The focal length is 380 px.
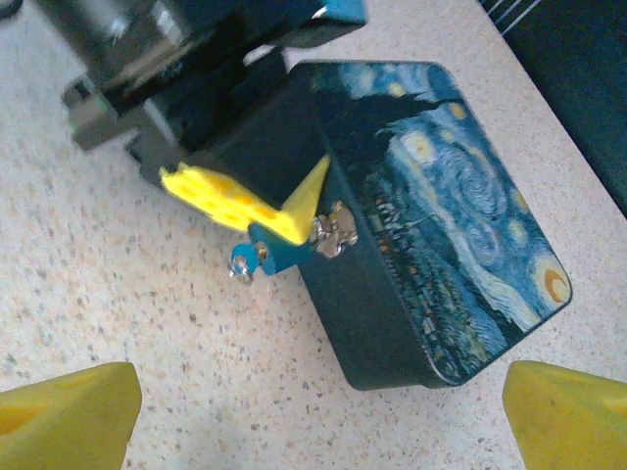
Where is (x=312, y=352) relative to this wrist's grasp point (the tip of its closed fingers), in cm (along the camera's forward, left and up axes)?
(12.6, 0.3, -3.0)

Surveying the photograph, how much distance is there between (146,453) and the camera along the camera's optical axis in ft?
0.545

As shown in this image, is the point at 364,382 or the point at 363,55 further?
the point at 363,55

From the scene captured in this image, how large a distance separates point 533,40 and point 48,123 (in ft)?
1.856

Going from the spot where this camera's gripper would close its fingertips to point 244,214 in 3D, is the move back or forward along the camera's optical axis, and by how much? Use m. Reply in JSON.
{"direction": "forward", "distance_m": 0.068}

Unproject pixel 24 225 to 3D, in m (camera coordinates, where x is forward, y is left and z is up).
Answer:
(0.179, 0.137, 0.006)

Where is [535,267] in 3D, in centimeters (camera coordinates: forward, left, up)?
(21.8, -12.6, -1.7)

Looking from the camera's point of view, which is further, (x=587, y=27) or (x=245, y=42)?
(x=587, y=27)

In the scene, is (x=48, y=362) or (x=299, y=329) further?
(x=299, y=329)

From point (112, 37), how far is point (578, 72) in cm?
55.8

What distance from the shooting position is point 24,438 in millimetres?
61

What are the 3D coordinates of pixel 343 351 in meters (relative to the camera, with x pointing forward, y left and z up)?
(0.215, -0.016, -0.063)

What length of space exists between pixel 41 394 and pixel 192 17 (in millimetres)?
89

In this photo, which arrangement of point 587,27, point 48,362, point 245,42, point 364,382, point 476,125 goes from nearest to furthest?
point 245,42 < point 48,362 < point 364,382 < point 476,125 < point 587,27

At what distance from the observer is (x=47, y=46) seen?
218mm

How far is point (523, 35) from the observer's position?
0.512m

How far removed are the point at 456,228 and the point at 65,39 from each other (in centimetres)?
18.2

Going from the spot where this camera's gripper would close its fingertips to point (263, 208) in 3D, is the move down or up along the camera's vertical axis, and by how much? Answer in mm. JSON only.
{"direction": "up", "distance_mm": 47}

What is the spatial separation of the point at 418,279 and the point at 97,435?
0.446 ft

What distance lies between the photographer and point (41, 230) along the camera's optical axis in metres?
0.181

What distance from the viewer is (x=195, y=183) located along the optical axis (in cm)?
14.6

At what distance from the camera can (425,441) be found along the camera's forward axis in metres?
0.229

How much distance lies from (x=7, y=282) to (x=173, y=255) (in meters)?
0.072

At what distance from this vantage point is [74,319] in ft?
0.569

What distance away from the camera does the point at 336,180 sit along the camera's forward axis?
181mm

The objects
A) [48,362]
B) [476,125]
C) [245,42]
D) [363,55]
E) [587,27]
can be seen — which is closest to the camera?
[245,42]

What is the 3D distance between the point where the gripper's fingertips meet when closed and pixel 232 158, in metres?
0.076
